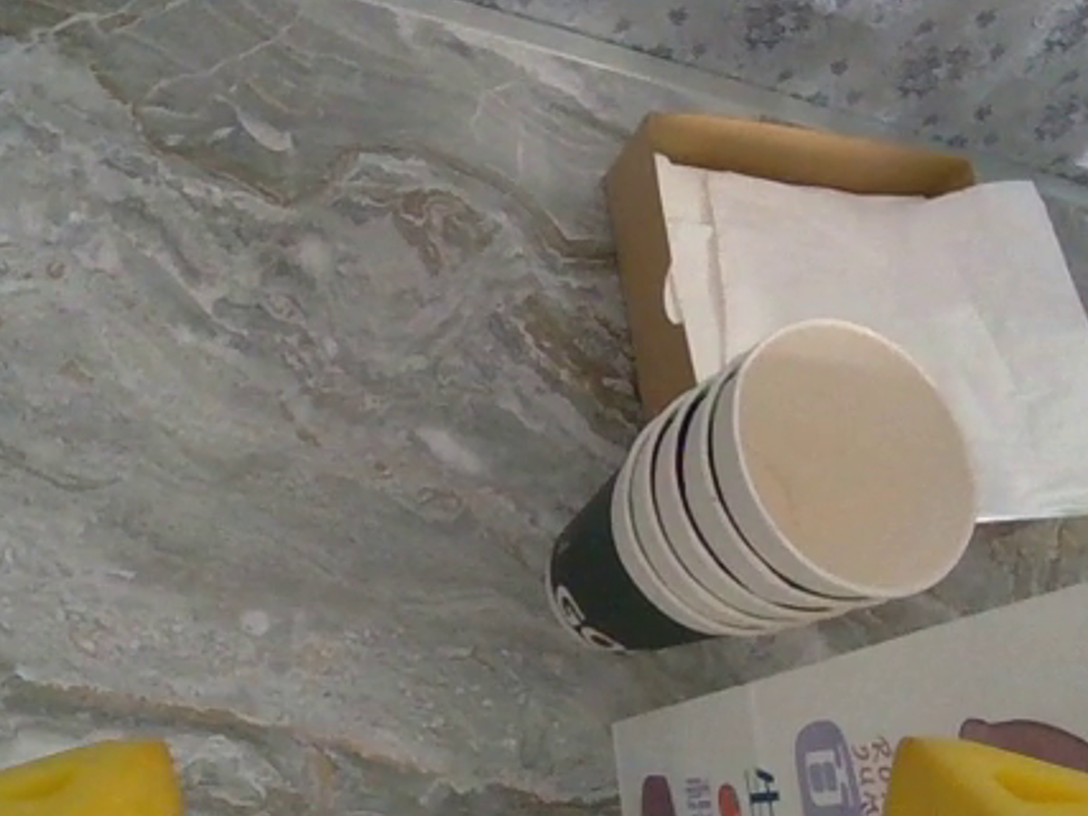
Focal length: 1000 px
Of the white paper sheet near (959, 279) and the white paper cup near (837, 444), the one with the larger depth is the white paper sheet.
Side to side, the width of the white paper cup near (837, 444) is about 8.6 centimeters.
